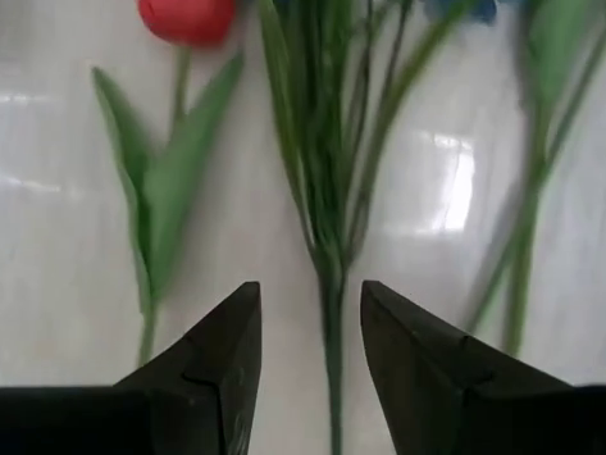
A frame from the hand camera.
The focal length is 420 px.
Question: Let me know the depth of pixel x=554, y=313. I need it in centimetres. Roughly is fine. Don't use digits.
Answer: sixteen centimetres

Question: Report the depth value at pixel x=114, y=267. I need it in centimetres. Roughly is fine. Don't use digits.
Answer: seventeen centimetres

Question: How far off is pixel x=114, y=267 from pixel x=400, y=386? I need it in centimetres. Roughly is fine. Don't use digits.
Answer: thirteen centimetres

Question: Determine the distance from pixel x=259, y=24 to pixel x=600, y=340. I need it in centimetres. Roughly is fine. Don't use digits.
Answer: eighteen centimetres

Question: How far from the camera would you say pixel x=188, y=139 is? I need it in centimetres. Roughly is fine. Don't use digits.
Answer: fifteen centimetres

